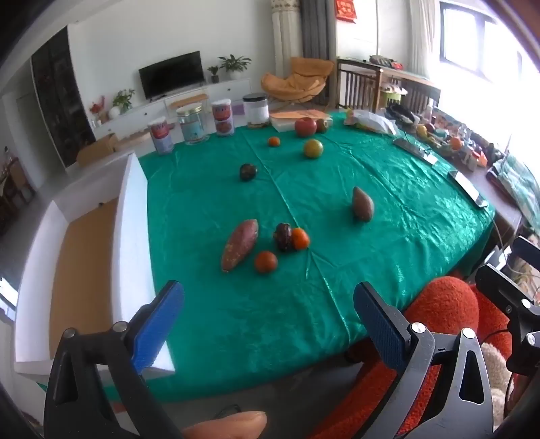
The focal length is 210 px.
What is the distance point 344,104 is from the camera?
214.1 centimetres

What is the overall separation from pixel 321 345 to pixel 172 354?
19.1 centimetres

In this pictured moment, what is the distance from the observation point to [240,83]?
2.37 meters

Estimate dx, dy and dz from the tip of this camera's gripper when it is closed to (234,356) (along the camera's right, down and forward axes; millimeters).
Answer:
(-40, 128, 84)

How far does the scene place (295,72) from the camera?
2.06 m

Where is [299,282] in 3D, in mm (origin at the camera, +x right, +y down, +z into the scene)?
(44, 82, 279)

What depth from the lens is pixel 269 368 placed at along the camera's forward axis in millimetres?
203

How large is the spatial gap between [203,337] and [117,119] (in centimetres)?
309.7

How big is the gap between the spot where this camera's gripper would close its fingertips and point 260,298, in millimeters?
153

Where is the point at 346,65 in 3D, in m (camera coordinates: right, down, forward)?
(0.929, -1.859, 1.791)

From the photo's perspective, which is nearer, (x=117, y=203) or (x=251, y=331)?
(x=251, y=331)

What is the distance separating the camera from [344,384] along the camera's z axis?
21.17 inches

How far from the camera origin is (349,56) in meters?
1.82

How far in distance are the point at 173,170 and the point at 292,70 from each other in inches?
95.04

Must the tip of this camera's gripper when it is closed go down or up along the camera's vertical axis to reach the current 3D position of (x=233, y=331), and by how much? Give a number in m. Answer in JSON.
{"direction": "down", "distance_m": 0.103}

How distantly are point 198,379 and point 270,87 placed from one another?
2.23 meters

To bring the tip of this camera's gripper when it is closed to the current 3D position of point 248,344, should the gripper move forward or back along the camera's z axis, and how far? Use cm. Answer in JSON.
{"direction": "forward", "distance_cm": 9.4}

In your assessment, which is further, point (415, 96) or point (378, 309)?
point (415, 96)

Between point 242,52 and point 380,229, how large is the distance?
304.1 centimetres

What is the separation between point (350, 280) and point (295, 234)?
0.11 m

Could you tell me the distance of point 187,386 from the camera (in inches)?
7.27

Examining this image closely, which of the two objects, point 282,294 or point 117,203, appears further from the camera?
point 117,203

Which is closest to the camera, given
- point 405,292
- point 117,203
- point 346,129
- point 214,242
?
point 405,292

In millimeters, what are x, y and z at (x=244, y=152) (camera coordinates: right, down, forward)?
(-63, -192, 543)

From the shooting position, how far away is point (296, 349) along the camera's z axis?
0.712ft

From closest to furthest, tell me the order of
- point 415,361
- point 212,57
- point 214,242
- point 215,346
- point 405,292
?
1. point 415,361
2. point 215,346
3. point 405,292
4. point 214,242
5. point 212,57

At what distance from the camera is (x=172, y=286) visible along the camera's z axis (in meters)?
0.10
